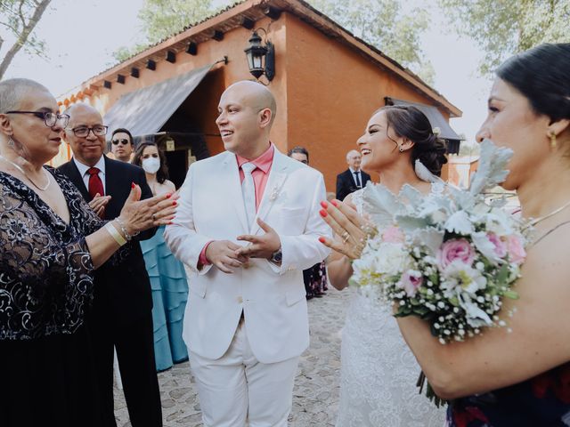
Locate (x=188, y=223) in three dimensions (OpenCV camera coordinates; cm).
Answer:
(-63, 7, 254)

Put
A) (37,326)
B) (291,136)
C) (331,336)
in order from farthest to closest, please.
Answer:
(291,136), (331,336), (37,326)

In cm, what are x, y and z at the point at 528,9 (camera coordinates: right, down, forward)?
(697, -585, 1119)

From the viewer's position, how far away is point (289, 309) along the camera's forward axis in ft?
7.80

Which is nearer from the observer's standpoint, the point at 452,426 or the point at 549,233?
the point at 549,233

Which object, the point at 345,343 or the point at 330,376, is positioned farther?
the point at 330,376

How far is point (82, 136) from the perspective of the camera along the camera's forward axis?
284 centimetres

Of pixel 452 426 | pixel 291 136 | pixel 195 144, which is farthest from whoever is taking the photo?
pixel 195 144

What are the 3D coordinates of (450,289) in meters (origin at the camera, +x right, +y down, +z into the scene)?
(0.42, 0.20, 1.00)

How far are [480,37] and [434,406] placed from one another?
16849 mm

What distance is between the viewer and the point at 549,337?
101cm

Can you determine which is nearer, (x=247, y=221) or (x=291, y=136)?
(x=247, y=221)

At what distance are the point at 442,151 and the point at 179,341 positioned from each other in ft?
11.3

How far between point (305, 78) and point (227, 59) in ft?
6.97

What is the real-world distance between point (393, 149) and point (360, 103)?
8783 mm

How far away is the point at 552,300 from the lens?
101cm

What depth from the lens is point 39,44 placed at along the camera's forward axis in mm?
14945

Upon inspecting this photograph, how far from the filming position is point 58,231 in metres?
1.95

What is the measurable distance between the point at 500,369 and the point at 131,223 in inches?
69.7

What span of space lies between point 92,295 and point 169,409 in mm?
2073

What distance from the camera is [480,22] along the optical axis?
49.1 ft

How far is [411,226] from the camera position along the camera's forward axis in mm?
1029

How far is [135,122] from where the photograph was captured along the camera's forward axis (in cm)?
1045
